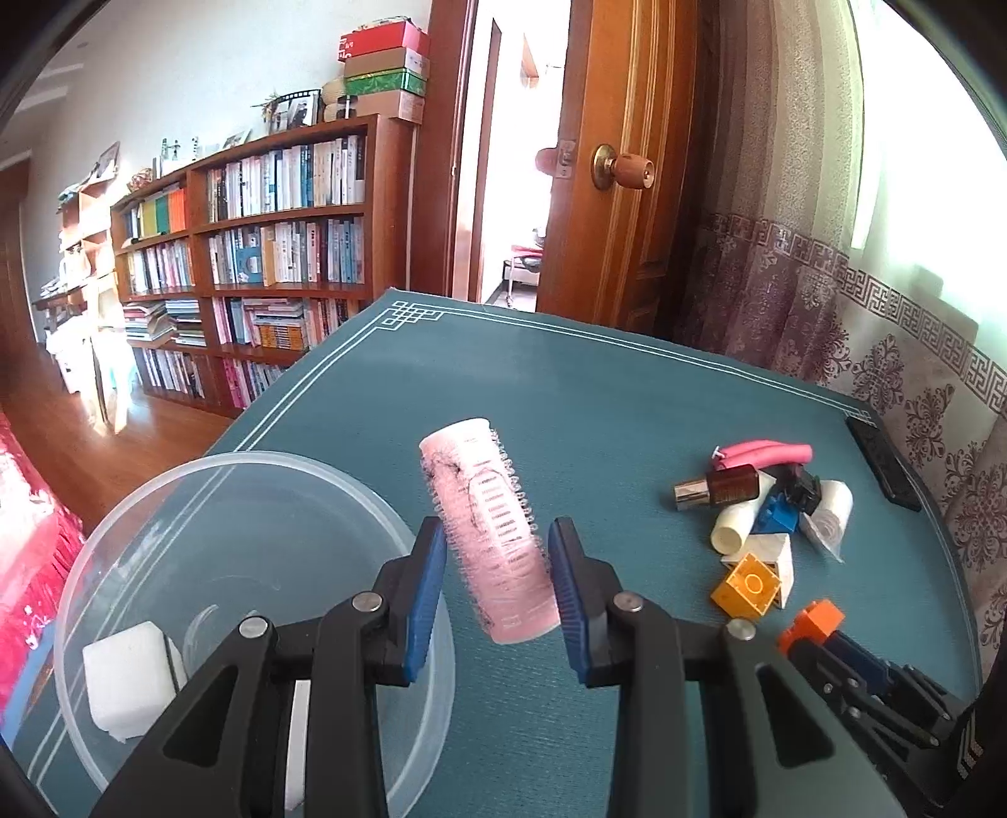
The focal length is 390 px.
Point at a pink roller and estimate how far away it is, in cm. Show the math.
Pixel: (488, 529)
Edges: (454, 547), (531, 516)
Size in the image = √((531 − 454)² + (547 − 516)²) = 83 px
Physical size ≈ 2.6 cm
Depth = focal length × physical size ÷ size in the image = 390 × 2.6 ÷ 83 = 12.2 cm
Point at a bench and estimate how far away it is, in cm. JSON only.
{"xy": [598, 416], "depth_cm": 31.6}
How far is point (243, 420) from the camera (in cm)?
27.6
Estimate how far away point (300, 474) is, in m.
0.193
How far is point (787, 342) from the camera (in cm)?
47.8
